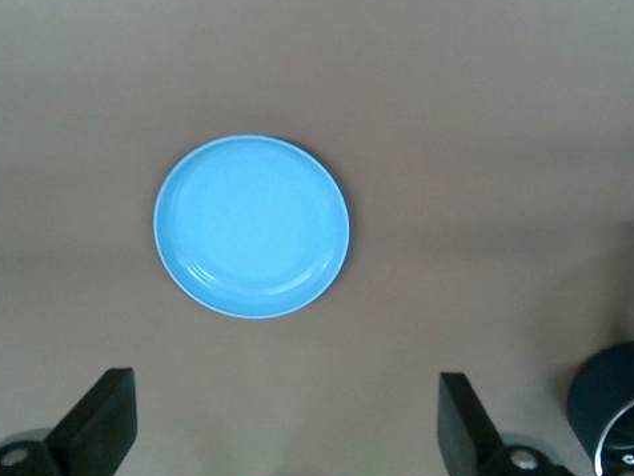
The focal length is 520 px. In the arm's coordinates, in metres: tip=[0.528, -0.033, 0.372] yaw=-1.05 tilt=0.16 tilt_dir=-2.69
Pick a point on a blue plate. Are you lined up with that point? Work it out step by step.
Blue plate: pixel (251, 224)
Where the gripper would land: (314, 160)
Error right in the image ~ -0.067 m
Error up in the image ~ -0.071 m
Image right, in the arm's axes = (cos(yaw), sin(yaw)) = (cos(-1.05), sin(-1.05)) = (0.498, -0.867)
Image up, in the arm's axes = (-sin(yaw), cos(yaw)) = (0.867, 0.498)
Move = error right * image right + error up * image up = -0.067 * (0.498, -0.867) + (-0.071) * (0.867, 0.498) = (-0.095, 0.023) m
New position = tip + move = (0.528, -0.033) + (-0.095, 0.023) = (0.433, -0.010) m
Distance to move = sqrt((-0.095)**2 + 0.023**2) = 0.098 m
Lined up (within 0.02 m)? 0.098 >= 0.02, so no
